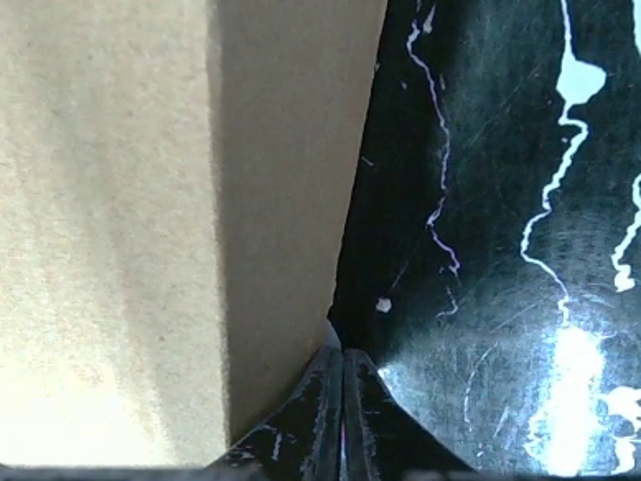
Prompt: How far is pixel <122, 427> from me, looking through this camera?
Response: Roughly 4.1 inches.

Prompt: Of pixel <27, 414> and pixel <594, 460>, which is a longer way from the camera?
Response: Pixel <594, 460>.

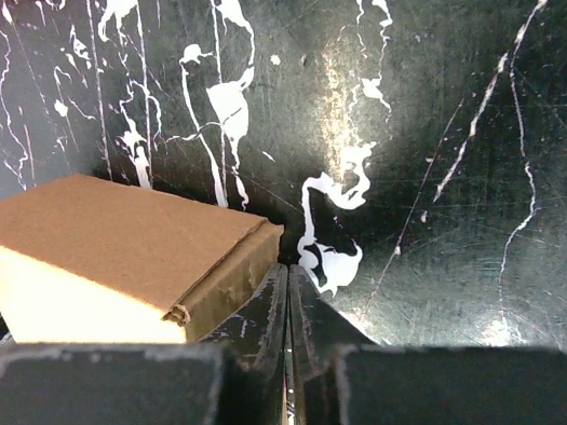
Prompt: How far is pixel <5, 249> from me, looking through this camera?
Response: Roughly 5.1 inches.

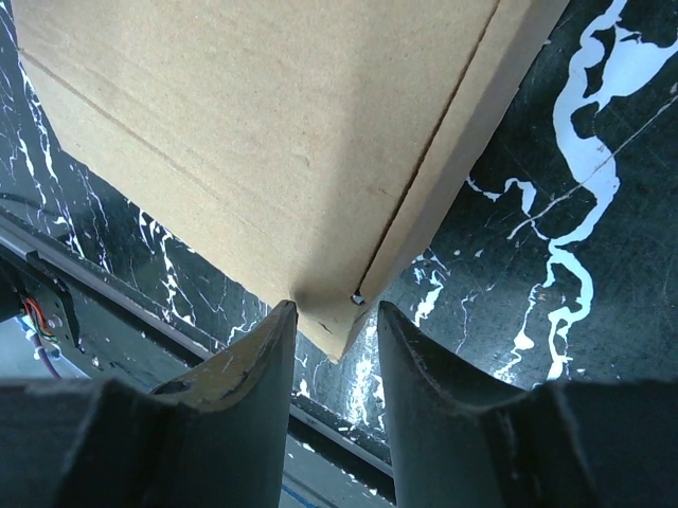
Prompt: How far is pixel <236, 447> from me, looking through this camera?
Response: Roughly 2.5 inches.

